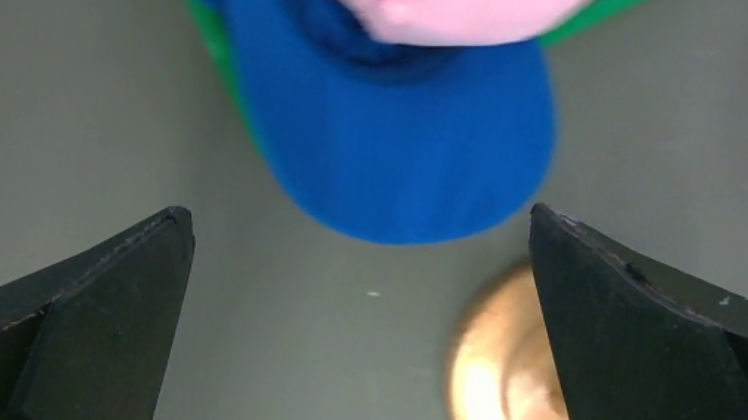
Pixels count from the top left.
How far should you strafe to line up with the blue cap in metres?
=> Right 0.018 m.
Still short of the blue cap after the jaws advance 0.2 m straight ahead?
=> Nope.
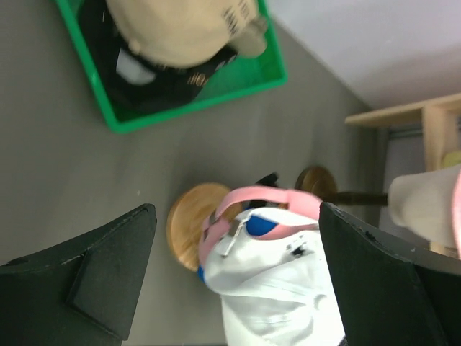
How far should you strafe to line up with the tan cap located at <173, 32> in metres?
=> Left 0.075 m.
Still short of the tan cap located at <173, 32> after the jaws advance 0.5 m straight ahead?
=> Nope.
